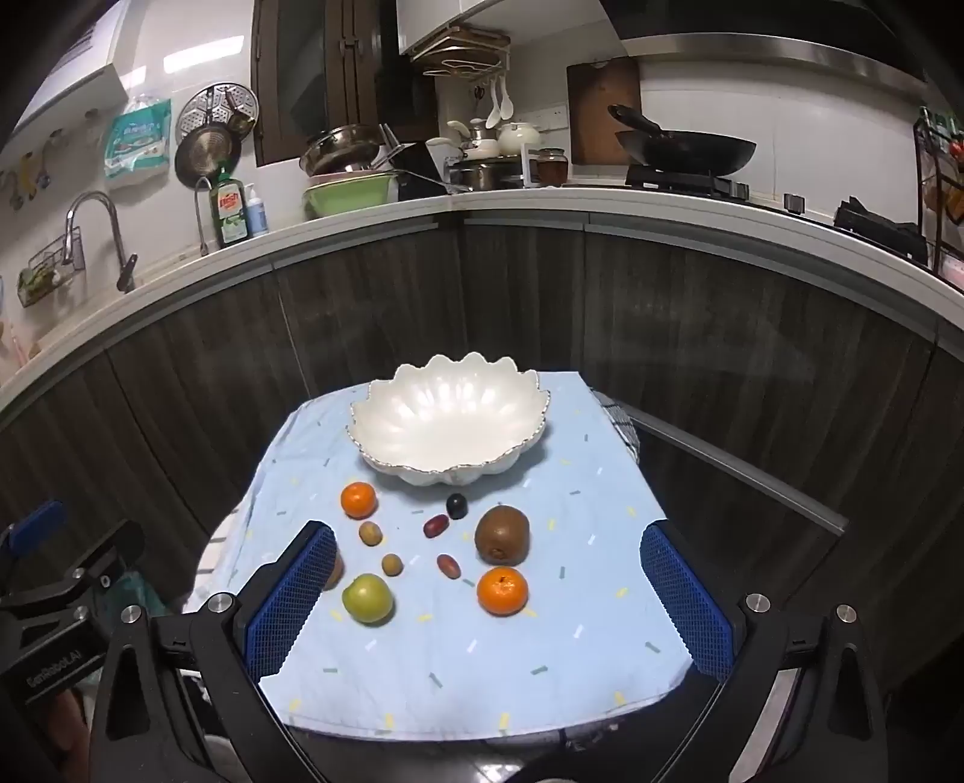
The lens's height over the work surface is 33.3 cm.
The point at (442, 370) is 5.2 cm above the work surface.
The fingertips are 23.0 cm off the work surface.
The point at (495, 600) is 2.3 cm above the work surface.
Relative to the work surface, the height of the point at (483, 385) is 3.0 cm.
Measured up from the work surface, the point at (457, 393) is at 2.0 cm.
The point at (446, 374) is 4.6 cm above the work surface.
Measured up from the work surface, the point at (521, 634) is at 0.0 cm.
